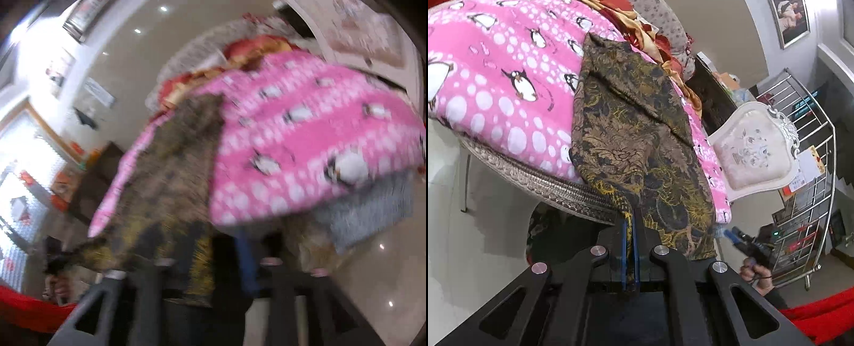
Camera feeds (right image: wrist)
Using depth, how far is the white upholstered chair at <754, 156> from the pink penguin blanket at <486, 71>?
A) 41 inches B) 58 inches C) 29 inches
A
Using depth, how far is the spot at pixel <505, 62> from the spot at pixel <486, 206>?
A) 21 inches B) 54 inches C) 34 inches D) 13 inches
A
Using depth, how far is the spot at pixel <495, 234> from the spot at pixel <717, 308>?
A) 26 inches B) 14 inches C) 46 inches D) 8 inches
A
Using depth, how far is the spot at pixel <496, 54> from the spot at pixel <571, 49>?
A) 11 inches B) 8 inches
B
how far away is the white upholstered chair at <754, 156> from the camera in this shot
A) 19 inches B) 33 inches
B
So how far away from us is the pink penguin blanket at <486, 71> in this picture?
A) 4 inches B) 10 inches
A
